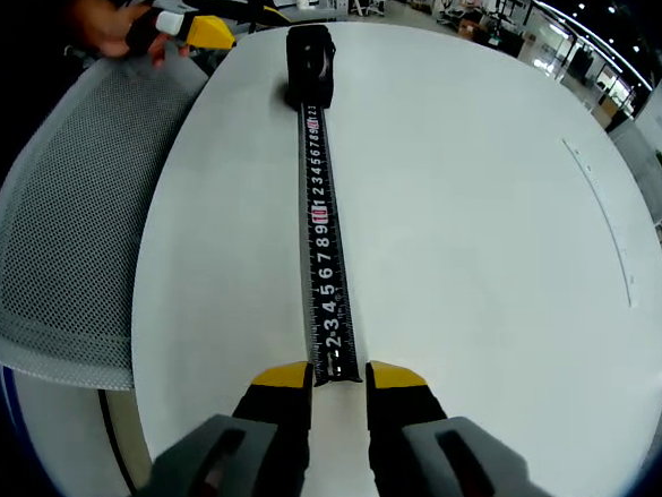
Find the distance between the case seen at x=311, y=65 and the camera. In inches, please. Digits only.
7
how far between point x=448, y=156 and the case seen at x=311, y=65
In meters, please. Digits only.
0.15
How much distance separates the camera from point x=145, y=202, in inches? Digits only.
8
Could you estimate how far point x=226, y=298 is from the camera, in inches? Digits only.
6
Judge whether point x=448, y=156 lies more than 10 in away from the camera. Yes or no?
No.
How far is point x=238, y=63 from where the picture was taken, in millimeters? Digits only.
293
